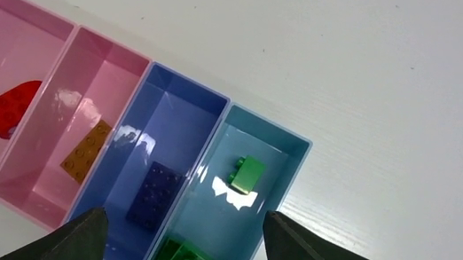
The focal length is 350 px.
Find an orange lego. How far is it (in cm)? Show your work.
Pixel: (77, 164)
Edges: (70, 174), (110, 127)
Apparent size = √((110 − 70)² + (174 − 127)²) = 62 px
Actual size ≈ 6.2 cm
Depth = focal length × actual size ÷ apparent size = 350 × 6.2 ÷ 62 = 35.0 cm
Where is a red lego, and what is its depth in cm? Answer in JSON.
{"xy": [8, 108], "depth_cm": 33.1}
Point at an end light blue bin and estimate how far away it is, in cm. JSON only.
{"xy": [221, 219], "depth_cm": 34.3}
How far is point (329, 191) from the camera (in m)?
0.34
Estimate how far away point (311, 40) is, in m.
0.36
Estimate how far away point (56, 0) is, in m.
0.38
